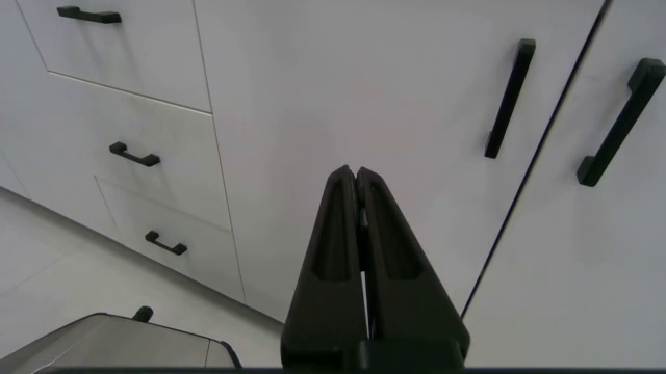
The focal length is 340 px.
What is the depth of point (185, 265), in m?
0.731
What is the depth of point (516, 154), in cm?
30.6
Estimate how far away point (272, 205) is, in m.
0.500
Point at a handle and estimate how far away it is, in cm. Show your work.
Position in the image: (528, 45)
Edges: (490, 157), (529, 39)
Span in the image = sqrt((529 - 490)^2 + (157 - 39)^2) = 124 px
True span: about 9.5 cm
Depth = focal length * true span / span in the image = 340 * 9.5 / 124 = 26.0 cm
